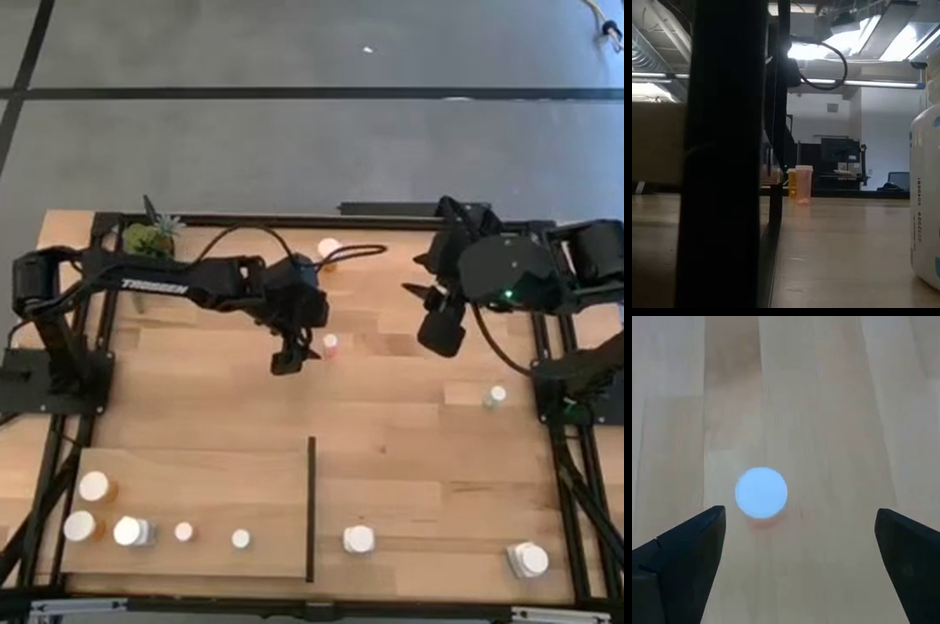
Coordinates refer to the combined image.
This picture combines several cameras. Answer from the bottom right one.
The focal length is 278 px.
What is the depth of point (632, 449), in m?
0.207
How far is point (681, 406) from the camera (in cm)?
22.0
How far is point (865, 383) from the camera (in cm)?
23.2
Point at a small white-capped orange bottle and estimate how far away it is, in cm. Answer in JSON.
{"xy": [761, 494], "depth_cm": 13.7}
